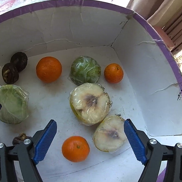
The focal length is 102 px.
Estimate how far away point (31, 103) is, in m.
0.16
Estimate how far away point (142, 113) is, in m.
0.20
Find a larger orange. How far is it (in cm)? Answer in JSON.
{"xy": [49, 69], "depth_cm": 14.5}
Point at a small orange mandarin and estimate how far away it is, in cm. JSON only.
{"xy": [75, 149], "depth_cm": 12.2}
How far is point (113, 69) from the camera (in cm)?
17.9
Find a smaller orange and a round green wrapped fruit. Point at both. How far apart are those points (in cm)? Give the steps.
Smaller orange: at (113, 73), depth: about 18.0 cm
Round green wrapped fruit: at (85, 69), depth: about 16.4 cm
Difference in the image plane: about 5.1 cm
Depth difference = 18.0 - 16.4 = 1.6 cm
Total distance = sqrt(difference in the image plane^2 + depth difference^2) = sqrt(5.1^2 + 1.6^2) = 5.3 cm
